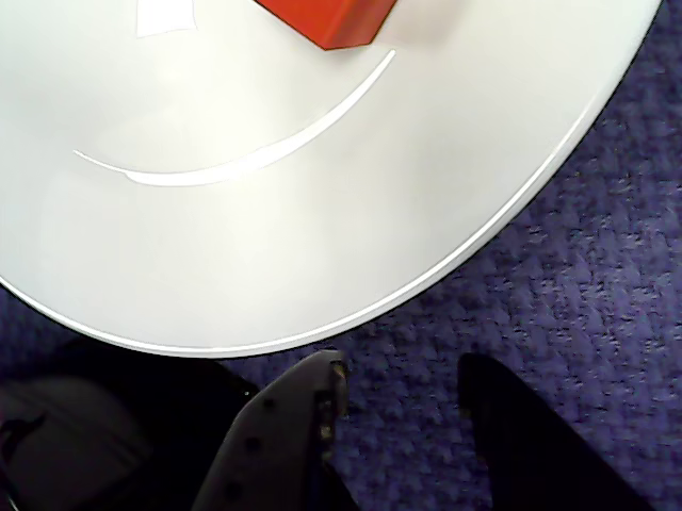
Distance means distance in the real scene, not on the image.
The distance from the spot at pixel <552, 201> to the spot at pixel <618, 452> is 68 millimeters.
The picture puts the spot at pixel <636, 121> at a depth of 110 millimeters.
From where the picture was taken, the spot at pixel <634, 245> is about 118 millimeters away.
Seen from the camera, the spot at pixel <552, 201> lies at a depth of 124 millimeters.
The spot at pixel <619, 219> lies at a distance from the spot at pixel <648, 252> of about 10 millimeters.
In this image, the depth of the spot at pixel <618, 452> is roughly 133 millimeters.
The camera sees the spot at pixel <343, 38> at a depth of 114 millimeters.
